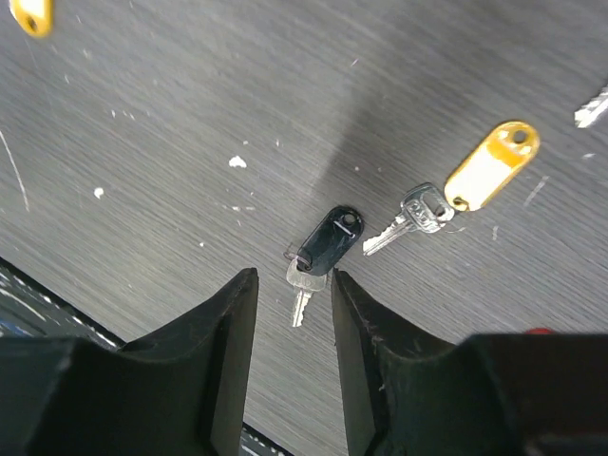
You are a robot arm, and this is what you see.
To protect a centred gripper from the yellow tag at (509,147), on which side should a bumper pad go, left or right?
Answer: right
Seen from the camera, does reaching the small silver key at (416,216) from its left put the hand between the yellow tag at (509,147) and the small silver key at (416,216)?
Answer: no
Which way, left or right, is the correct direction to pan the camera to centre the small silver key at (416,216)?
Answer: right
